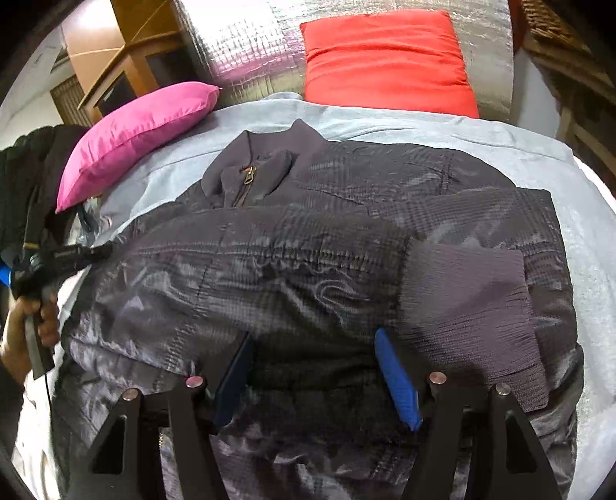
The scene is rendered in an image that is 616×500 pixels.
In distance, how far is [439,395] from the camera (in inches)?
2.40

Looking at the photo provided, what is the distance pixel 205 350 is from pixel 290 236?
7.8cm

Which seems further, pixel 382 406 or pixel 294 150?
pixel 294 150

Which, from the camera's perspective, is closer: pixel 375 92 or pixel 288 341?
pixel 288 341

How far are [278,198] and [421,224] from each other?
0.129m

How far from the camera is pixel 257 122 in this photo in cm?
32.4

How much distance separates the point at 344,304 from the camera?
0.120 m

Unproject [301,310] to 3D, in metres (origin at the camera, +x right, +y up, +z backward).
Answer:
(-0.005, -0.021, -0.119)

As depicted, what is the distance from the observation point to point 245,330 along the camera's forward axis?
115mm

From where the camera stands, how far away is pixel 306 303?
0.122 metres

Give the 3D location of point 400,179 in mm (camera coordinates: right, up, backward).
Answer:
(74, 74, -177)

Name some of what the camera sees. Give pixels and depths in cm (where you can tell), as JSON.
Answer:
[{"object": "light grey blanket", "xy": [578, 215]}, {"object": "pink pillow", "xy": [134, 134], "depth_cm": 26.4}, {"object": "red pillow", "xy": [384, 61]}, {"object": "dark grey quilted jacket", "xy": [316, 246], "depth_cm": 12.7}, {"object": "silver quilted panel", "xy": [250, 46]}]

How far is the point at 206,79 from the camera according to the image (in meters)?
0.569

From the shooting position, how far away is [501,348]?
7.8 centimetres

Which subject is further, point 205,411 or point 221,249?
point 221,249

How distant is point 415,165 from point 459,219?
0.078m

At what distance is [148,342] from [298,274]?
0.324ft

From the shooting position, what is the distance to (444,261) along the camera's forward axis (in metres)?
0.114
